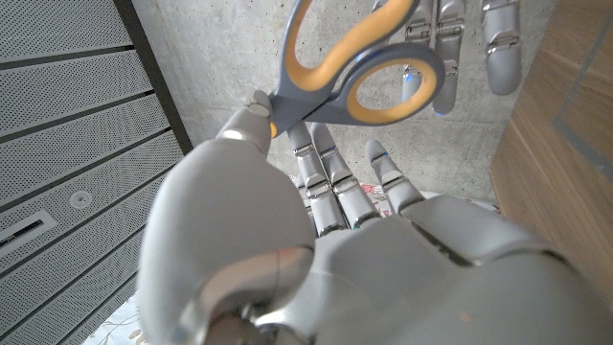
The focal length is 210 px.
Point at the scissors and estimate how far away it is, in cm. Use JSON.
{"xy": [305, 99], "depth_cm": 12.5}
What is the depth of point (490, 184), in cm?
74.7
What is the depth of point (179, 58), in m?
1.116
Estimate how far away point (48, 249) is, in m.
0.908
